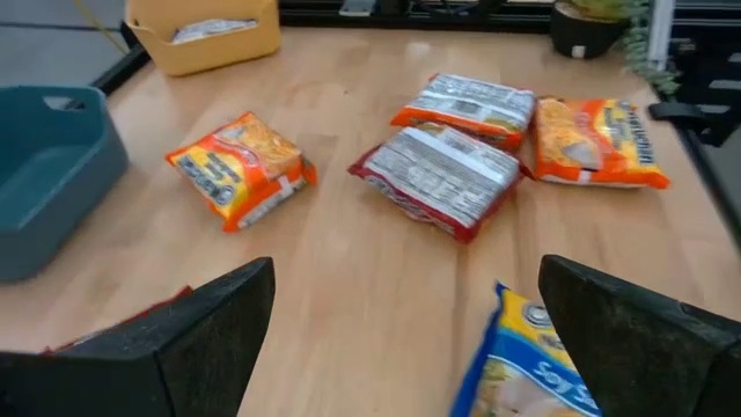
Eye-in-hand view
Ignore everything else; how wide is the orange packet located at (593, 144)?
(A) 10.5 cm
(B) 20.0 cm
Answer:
A
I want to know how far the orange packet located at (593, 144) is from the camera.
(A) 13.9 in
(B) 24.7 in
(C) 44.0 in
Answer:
A
